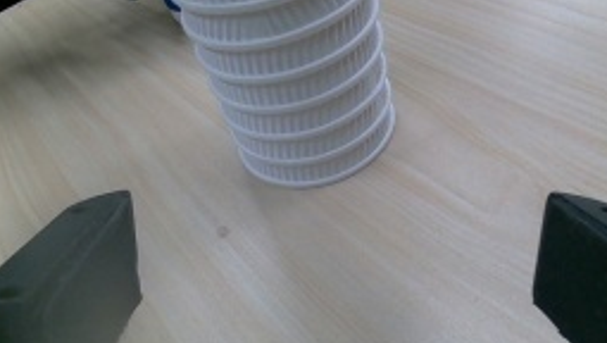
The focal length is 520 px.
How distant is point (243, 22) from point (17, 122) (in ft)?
0.768

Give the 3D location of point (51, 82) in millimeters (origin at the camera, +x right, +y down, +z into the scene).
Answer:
(-181, -64, 366)

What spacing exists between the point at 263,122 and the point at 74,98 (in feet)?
0.623

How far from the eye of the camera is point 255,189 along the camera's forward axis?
24.2 cm

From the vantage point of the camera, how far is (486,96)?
250 mm

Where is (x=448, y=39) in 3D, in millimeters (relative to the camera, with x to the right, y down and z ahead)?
(80, -73, 289)

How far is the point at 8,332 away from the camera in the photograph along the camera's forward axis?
0.206 ft

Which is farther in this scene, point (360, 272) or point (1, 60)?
point (1, 60)

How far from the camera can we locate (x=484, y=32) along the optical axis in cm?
28.6

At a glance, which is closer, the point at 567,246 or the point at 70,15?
the point at 567,246

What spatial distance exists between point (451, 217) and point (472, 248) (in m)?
0.017

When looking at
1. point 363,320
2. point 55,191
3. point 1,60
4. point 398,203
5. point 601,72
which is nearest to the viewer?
point 363,320

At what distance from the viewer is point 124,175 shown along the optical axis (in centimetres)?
27.3

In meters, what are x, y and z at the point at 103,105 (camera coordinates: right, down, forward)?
(-0.127, -0.041, 0.326)

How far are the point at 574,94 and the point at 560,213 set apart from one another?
0.176 meters

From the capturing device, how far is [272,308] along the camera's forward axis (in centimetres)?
19.6

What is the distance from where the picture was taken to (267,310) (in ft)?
0.642

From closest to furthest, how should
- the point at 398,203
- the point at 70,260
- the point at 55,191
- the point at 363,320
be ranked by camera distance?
the point at 70,260
the point at 363,320
the point at 398,203
the point at 55,191

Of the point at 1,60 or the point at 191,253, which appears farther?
the point at 1,60

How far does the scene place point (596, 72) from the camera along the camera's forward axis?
24.5 centimetres

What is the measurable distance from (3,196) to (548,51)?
30.2 centimetres

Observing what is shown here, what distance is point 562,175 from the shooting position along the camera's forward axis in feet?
0.686
